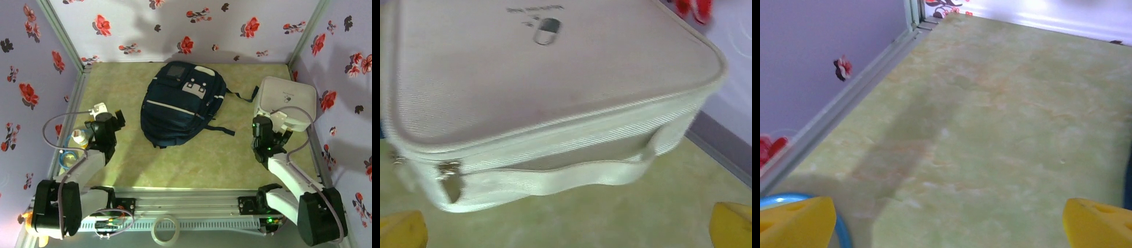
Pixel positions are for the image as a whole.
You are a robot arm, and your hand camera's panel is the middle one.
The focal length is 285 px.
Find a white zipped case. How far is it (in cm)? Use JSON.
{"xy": [545, 73], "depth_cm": 20.5}
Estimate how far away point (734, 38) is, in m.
0.270
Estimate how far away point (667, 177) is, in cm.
25.7
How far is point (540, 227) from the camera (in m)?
0.221
